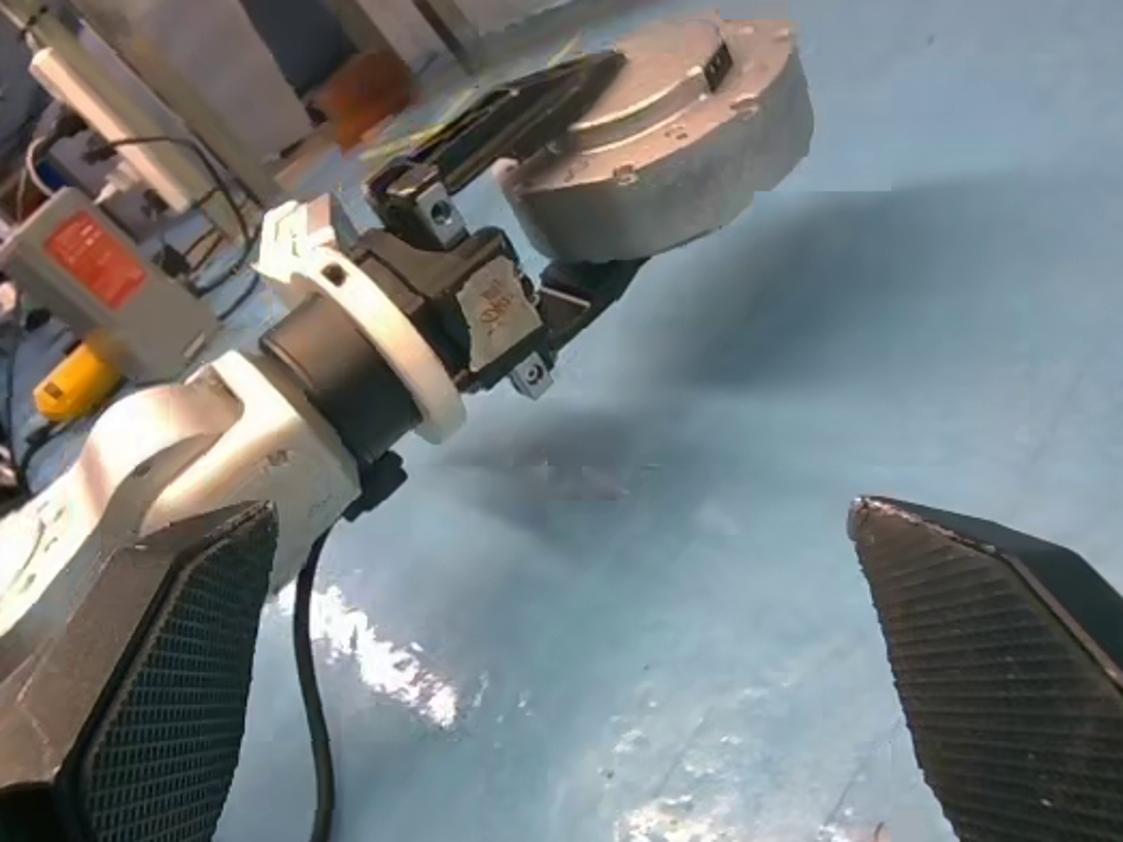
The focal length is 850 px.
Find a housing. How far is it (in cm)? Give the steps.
Position in the image: (662, 121)
Edge pixels: (518, 215), (799, 63)
Size in pixels = sqrt((799 - 518)^2 + (215 - 63)^2) = 319 px
Real size ≈ 8.3 cm
Distance = focal length * real size / size in pixels = 850 * 8.3 / 319 = 22.1 cm
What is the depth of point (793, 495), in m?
0.23
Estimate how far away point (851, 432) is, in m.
0.23
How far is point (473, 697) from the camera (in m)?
0.24
